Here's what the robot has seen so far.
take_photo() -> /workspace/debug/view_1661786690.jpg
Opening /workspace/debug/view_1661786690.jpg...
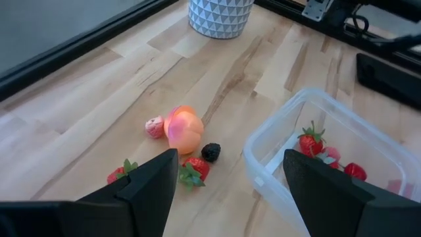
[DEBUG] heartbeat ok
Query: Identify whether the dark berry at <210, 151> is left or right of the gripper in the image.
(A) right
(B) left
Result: B
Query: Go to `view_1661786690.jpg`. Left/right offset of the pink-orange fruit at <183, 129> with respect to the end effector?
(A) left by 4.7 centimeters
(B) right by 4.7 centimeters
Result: A
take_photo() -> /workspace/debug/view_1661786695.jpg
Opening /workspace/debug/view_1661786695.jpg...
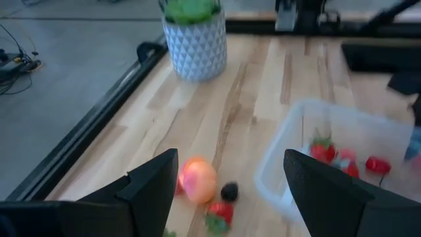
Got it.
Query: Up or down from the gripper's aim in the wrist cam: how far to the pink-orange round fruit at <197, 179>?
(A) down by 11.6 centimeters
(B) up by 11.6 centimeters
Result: A
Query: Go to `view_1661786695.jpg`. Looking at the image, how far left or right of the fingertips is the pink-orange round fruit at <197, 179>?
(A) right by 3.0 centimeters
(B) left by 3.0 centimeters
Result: B
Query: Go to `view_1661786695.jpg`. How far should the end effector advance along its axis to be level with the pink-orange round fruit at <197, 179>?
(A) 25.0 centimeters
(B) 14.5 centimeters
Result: B
